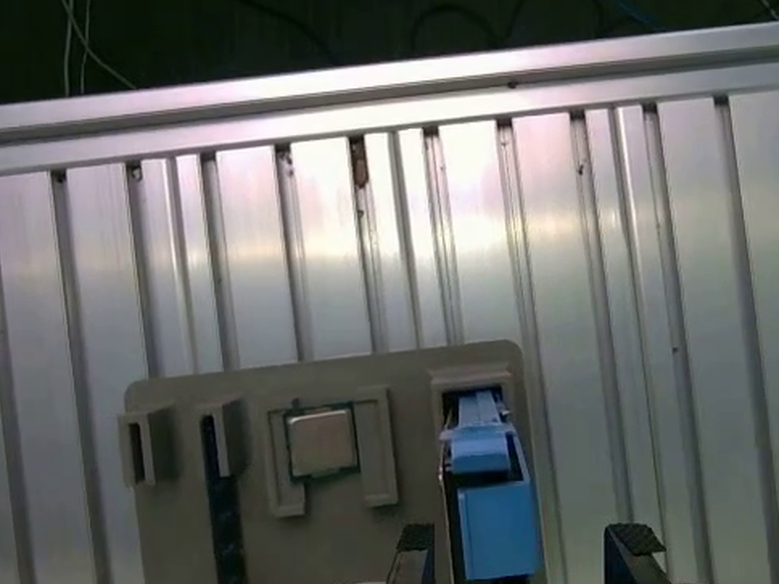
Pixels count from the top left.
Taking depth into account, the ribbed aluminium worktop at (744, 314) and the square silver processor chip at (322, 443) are 23.4 cm apart.
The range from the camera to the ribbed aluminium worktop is 34.9 cm.
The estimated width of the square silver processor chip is 3.2 cm.
